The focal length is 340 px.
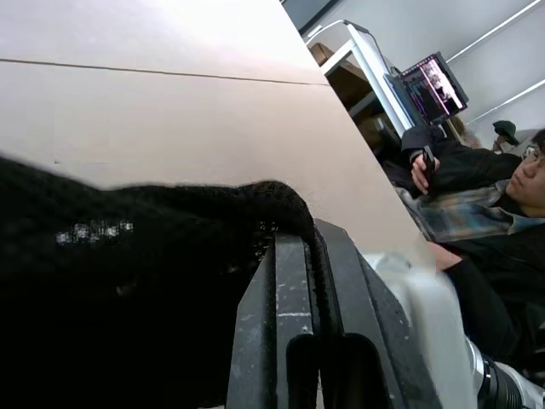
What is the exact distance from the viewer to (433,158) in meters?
0.947

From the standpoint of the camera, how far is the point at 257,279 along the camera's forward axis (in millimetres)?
69

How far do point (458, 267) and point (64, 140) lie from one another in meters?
0.864

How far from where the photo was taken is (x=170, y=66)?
11.38 inches

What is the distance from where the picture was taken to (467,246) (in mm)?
910

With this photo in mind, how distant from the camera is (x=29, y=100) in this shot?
18.0 centimetres

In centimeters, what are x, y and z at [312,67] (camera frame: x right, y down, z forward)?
(7.3, -25.8, 62.2)

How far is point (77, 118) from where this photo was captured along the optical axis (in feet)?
0.651

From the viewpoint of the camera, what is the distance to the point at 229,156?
0.962 feet

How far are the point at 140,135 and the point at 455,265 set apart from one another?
81.6 centimetres

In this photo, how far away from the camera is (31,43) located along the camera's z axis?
197 mm

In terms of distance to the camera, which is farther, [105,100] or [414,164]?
[414,164]

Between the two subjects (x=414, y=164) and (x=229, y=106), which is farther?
(x=414, y=164)

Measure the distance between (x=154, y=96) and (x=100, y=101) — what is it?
1.88 inches

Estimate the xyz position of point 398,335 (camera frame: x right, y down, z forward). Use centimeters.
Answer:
(2.3, 2.4, 6.0)

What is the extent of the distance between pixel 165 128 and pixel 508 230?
40.20 inches

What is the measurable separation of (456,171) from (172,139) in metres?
1.004

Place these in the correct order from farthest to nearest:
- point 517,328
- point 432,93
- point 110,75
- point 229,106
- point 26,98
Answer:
point 432,93 > point 517,328 > point 229,106 > point 110,75 > point 26,98

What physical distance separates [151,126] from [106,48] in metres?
0.069

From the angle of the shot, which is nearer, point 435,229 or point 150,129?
point 150,129

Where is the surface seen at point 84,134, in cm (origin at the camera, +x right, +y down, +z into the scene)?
(-11.2, -4.3, 19.7)

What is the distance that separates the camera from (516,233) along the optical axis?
0.915 metres

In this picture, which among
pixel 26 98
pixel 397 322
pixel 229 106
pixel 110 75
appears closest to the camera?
pixel 397 322
